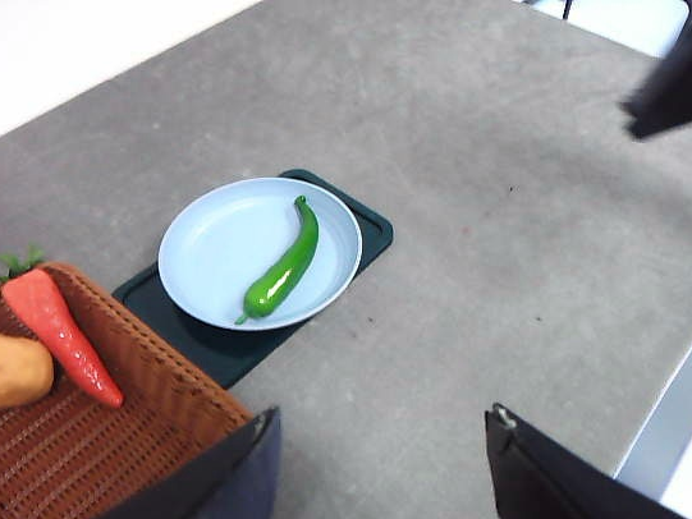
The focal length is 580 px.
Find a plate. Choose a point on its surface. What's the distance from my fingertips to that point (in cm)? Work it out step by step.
Where the fingertips would meet: at (390, 447), depth ≈ 12.3 cm
Plate: at (235, 230), depth ≈ 62.5 cm
Forward = object depth - fingertip depth = 62.5 - 12.3 = 50.2 cm
Right of the fingertips ≈ -16.2 cm
Down from the fingertips ≈ -11.3 cm
Distance = √(forward² + right² + down²) = √(50.2² + (-16.2)² + (-11.3)²) = 53.9 cm
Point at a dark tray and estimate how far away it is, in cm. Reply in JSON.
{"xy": [227, 354], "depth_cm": 53.5}
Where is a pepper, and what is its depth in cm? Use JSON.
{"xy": [271, 288], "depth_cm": 55.9}
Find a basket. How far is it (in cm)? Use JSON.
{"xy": [53, 460], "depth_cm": 46.1}
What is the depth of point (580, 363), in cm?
54.1
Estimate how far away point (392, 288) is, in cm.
58.7
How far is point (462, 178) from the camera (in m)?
0.686
